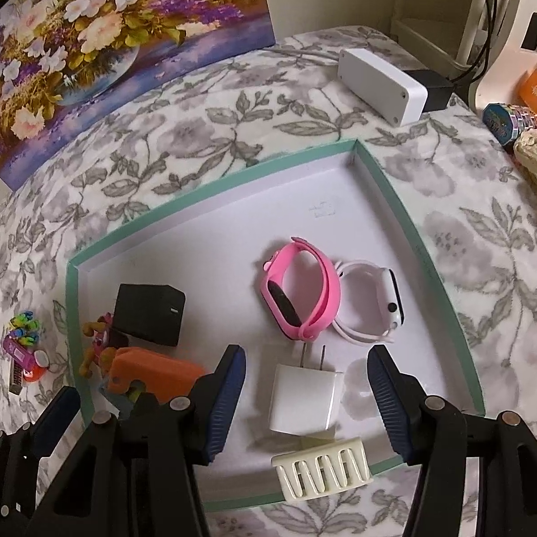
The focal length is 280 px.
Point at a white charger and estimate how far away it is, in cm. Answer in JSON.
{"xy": [306, 398], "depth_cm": 14.7}
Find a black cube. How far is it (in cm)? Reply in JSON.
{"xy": [147, 311], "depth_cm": 16.7}
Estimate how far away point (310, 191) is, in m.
0.21
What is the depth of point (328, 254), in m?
0.20
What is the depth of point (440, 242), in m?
0.20
